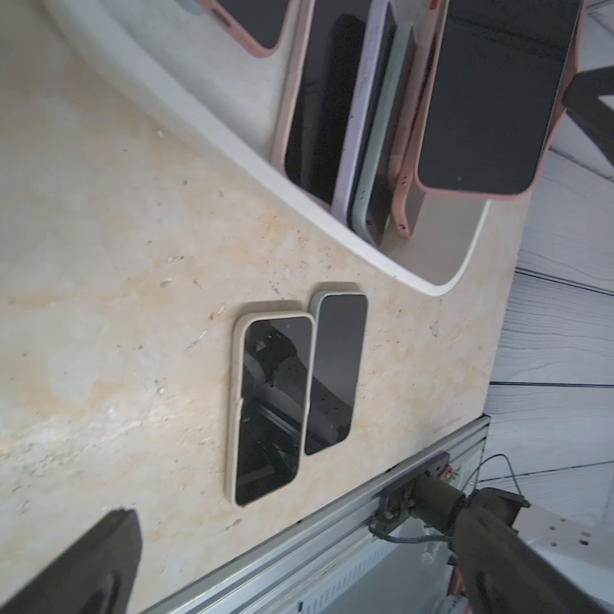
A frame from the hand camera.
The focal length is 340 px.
length estimate for the white-edged phone at [273, 344]	14.7 centimetres
the white-edged phone at [273, 344] → the pink phone at [253, 20] length	18.8 centimetres
nearer item, the pink-cased phone at [222, 22] vs the white-edged phone at [273, 344]	The pink-cased phone
